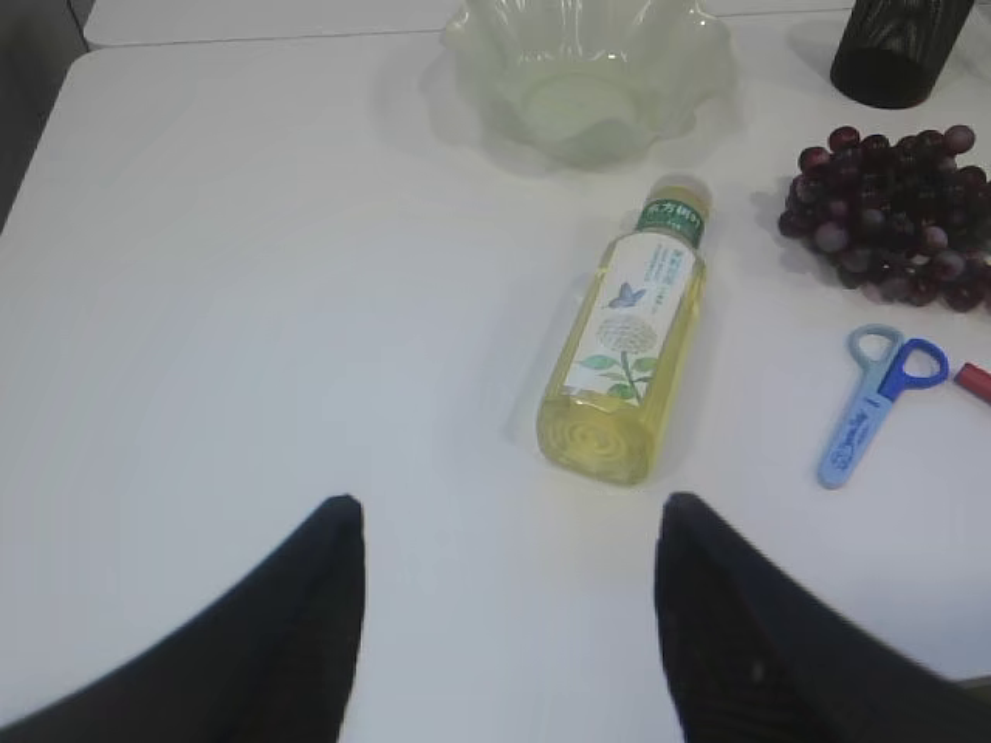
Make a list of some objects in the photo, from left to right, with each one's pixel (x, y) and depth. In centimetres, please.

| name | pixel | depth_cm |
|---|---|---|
| translucent green bowl | [589, 82] | 62.5 |
| yellow liquid bottle | [604, 409] | 35.1 |
| blue scissors | [884, 380] | 42.9 |
| black cup | [891, 53] | 57.7 |
| dark purple grape bunch | [903, 220] | 46.3 |

